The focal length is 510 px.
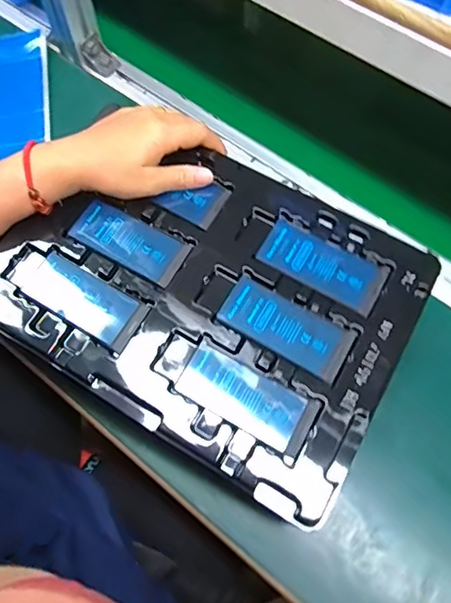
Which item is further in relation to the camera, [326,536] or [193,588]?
[193,588]

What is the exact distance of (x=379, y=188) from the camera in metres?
1.002

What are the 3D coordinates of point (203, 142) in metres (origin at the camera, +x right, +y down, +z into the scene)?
(-0.019, -0.140, 0.442)

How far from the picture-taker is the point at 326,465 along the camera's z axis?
1.199 feet

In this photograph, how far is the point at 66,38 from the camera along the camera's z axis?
0.576 metres

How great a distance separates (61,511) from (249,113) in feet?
2.809

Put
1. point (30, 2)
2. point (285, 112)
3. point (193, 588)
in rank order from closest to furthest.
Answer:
point (193, 588), point (30, 2), point (285, 112)

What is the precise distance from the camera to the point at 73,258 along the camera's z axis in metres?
0.421

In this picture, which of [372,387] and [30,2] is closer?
[372,387]

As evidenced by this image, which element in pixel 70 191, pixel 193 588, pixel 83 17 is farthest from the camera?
pixel 83 17

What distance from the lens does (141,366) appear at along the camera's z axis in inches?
15.36

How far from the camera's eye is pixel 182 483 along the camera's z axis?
17.50 inches

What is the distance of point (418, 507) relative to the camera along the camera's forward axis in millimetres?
445

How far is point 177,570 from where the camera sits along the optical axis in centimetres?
50.2

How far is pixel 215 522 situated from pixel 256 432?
119 millimetres

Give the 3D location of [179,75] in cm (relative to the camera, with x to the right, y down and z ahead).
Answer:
(-8.9, -44.0, 96.8)

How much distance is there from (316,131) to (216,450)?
0.808m

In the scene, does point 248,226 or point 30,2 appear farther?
point 30,2

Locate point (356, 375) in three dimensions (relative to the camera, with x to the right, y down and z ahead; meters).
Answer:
(0.097, 0.054, 0.384)

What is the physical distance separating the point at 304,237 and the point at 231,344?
11.1cm

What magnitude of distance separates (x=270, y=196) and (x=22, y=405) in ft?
1.515

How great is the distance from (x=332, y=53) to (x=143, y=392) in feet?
2.633

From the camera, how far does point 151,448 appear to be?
1.442 ft
